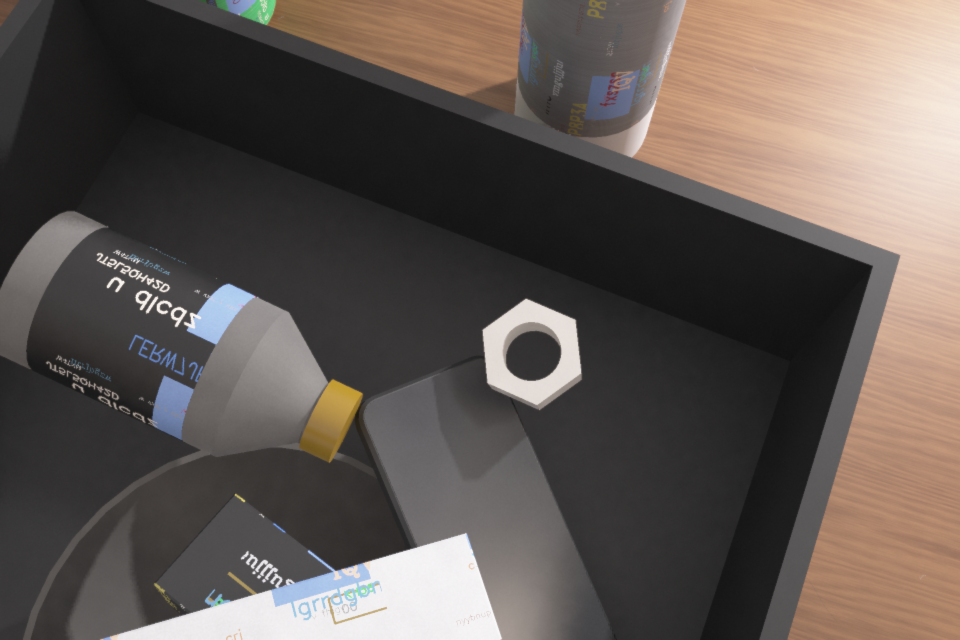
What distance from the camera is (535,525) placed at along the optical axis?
0.43 m

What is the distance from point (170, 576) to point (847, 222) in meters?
0.39

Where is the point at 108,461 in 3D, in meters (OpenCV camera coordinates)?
(-0.183, 0.070, 0.508)

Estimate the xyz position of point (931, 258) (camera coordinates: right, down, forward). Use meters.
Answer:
(0.244, -0.033, 0.558)

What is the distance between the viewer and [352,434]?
51.5 centimetres

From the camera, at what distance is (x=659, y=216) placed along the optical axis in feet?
1.50

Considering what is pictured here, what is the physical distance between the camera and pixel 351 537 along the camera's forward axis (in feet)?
1.57

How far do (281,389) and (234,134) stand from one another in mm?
220

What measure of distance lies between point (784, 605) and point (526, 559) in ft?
0.35

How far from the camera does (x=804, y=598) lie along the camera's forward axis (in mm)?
491

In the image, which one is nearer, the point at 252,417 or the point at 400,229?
the point at 252,417

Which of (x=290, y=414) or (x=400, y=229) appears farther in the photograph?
(x=400, y=229)

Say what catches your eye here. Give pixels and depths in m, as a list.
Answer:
- nut (522, 323): 0.427 m

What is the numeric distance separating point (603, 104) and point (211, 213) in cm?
21.8

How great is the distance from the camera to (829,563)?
0.50 metres

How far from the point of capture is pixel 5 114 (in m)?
0.47

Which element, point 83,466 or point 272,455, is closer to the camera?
point 272,455

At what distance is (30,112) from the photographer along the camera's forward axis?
490 mm
